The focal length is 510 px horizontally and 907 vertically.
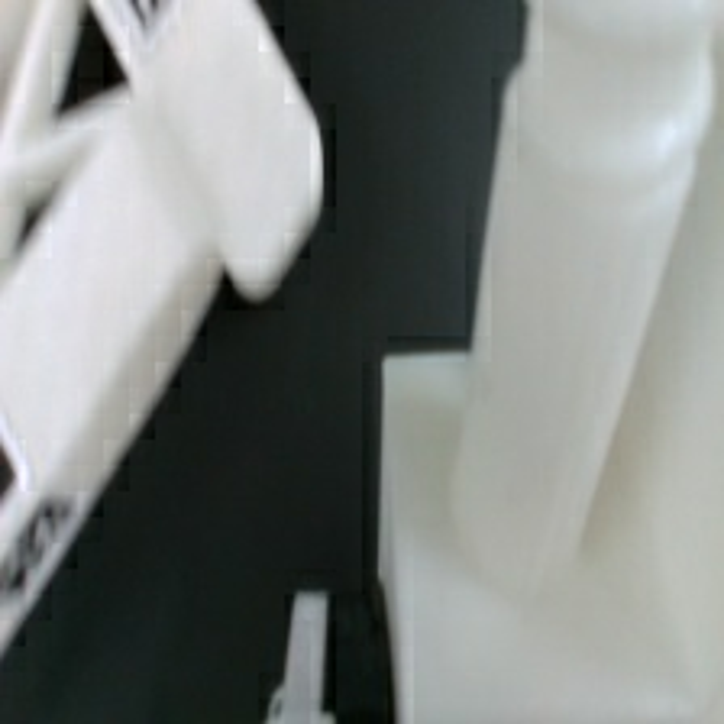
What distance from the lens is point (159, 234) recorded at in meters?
0.137

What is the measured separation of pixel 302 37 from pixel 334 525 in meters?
0.094

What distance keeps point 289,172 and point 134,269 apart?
0.147ft

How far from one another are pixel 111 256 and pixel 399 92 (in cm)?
9.6

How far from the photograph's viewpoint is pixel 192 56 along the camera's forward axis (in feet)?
0.495

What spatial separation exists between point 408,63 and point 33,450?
0.130 metres

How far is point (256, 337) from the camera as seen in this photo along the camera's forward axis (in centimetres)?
16.4

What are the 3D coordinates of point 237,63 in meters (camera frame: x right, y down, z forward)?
(-0.038, -0.049, 0.151)

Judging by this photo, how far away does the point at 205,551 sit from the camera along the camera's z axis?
157 millimetres

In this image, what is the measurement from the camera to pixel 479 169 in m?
0.175

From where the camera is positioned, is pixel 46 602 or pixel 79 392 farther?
pixel 46 602

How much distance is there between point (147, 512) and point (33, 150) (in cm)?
6.7

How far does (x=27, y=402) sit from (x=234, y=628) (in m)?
0.066

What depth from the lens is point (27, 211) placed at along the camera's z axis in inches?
5.90

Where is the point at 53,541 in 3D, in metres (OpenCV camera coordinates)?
(-0.091, 0.030, 0.148)

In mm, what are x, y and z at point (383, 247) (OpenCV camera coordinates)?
(5, -21, 170)

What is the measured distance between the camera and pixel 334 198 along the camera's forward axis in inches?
6.73

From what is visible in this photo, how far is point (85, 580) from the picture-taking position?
0.153 meters

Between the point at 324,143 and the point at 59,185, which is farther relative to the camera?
the point at 324,143

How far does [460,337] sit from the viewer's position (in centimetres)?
16.9

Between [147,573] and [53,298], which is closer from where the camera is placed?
[53,298]
